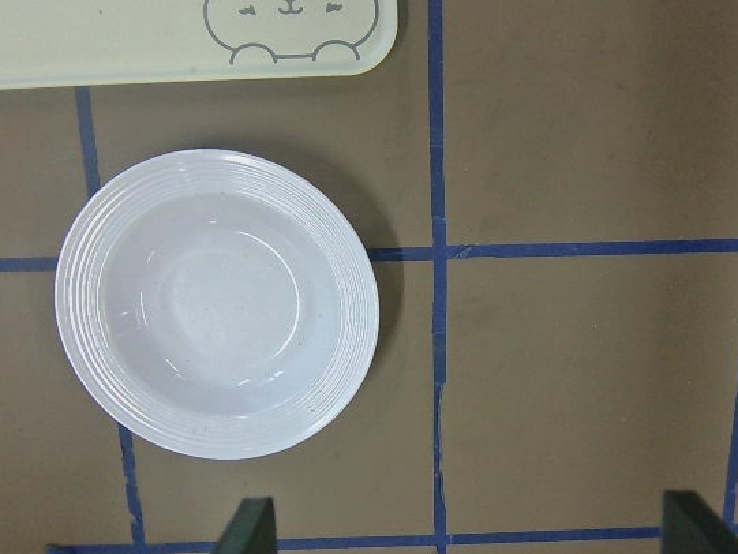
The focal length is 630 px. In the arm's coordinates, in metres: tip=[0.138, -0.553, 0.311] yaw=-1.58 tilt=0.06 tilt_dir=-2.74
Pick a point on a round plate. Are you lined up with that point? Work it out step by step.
Round plate: at (216, 296)
Spot straight below the gripper: (424, 288)
Offset right in the picture ≈ -0.152 m
Offset up in the picture ≈ 0.000 m
Picture right, in the arm's axes = (cos(yaw), sin(yaw)) = (cos(-1.58), sin(-1.58)) = (-0.009, -1.000)
Picture up, in the arm's axes = (-sin(yaw), cos(yaw)) = (1.000, -0.009)
Move = offset right × picture right + offset up × picture up = -0.152 × (-0.009, -1.000) + 0.000 × (1.000, -0.009) = (0.001, 0.152) m
Goal = tip + move = (0.138, -0.553) + (0.001, 0.152) = (0.139, -0.401) m
Distance to move = √(0.001² + 0.152²) = 0.152 m
Lined up (within 0.02 m)? 0.152 ≥ 0.02, so no
